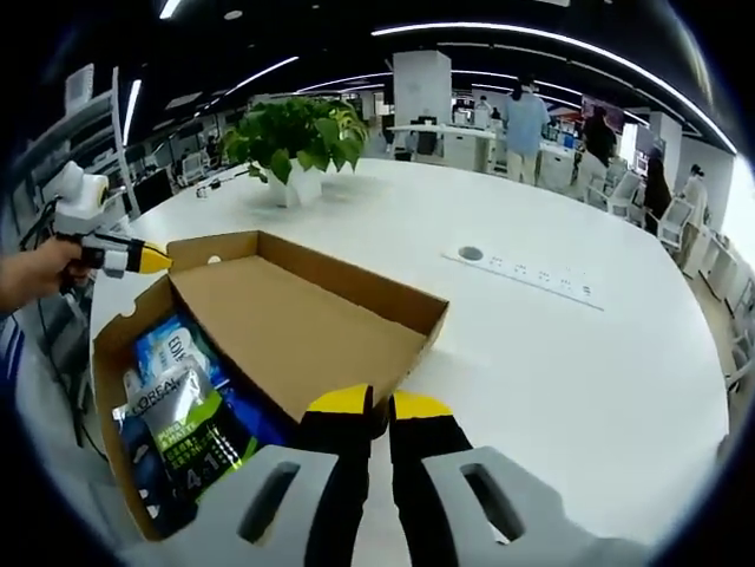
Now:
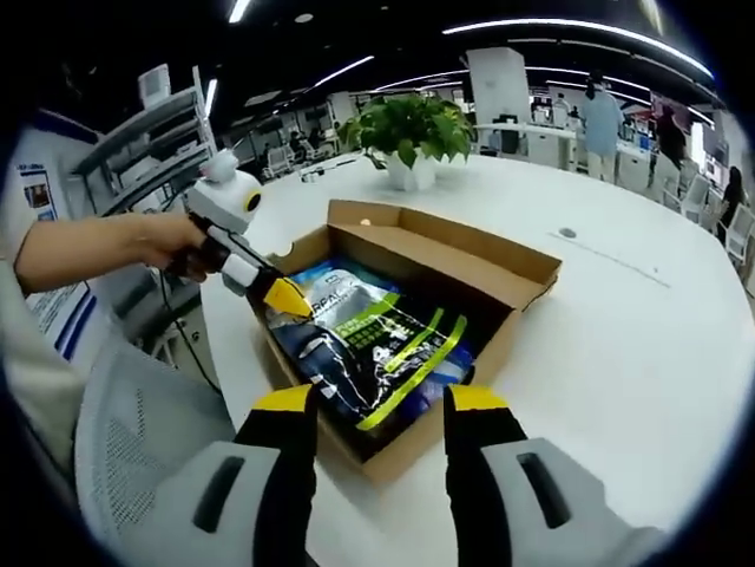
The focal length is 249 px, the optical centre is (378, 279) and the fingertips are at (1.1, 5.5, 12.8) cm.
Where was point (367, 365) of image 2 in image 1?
[181, 491]
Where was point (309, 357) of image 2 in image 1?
[140, 464]
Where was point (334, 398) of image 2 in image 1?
[158, 519]
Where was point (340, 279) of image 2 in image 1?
[180, 346]
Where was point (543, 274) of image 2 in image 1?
[426, 322]
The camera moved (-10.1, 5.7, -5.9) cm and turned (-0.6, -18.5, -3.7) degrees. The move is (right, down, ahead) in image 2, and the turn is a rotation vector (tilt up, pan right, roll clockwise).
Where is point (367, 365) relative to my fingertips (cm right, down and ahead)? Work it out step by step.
Same point in image 1: (181, 491)
Lens distortion: too large to triangulate
Estimated depth ≈ 18.0 cm
Right of the camera ≈ -0.9 cm
Down from the camera ≈ 6.5 cm
From the fingertips = (right, down, depth) − fingertips = (-0.9, 6.5, 18.0) − (1.1, 5.5, 12.8) = (-2.0, 1.0, 5.2) cm
Would the fingertips close on that exact spot? no
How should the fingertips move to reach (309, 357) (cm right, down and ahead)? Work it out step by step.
Same point in image 1: (140, 464)
Lens distortion: too large to triangulate
Estimated depth ≈ 19.4 cm
Right of the camera ≈ -5.7 cm
Down from the camera ≈ 6.5 cm
From the fingertips = (right, down, depth) − fingertips = (-5.7, 6.5, 19.4) − (1.1, 5.5, 12.8) = (-6.8, 1.0, 6.6) cm
Would the fingertips close on that exact spot? no
